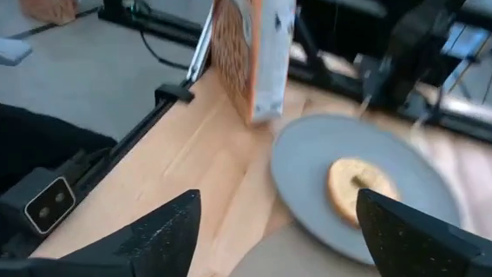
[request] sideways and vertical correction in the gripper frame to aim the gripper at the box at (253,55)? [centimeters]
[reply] left: 1.3 centimeters, then up: 4.4 centimeters
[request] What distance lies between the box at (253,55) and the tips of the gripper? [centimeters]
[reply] about 29.1 centimeters
